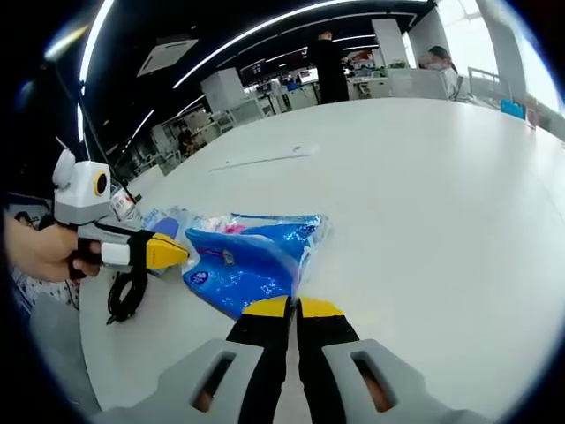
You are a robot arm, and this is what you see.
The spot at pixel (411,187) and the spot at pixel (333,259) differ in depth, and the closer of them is the spot at pixel (333,259).
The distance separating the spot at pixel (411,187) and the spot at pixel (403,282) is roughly 117 millimetres.
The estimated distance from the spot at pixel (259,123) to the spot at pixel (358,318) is 930 millimetres.
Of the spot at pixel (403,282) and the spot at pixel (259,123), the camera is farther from the spot at pixel (259,123).
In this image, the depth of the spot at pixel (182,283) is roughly 174 millimetres.
